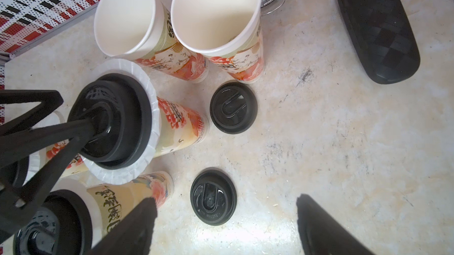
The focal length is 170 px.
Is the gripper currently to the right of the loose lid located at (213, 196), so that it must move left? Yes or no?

Yes

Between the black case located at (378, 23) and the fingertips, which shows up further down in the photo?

The fingertips

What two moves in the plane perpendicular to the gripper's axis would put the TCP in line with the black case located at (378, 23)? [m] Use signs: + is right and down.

(0.204, -0.089)

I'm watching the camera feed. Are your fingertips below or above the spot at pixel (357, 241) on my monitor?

Above

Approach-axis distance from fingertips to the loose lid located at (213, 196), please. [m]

0.145

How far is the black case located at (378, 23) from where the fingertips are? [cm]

29.3

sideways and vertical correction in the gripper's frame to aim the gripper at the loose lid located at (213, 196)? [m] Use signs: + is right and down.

(-0.021, 0.166)

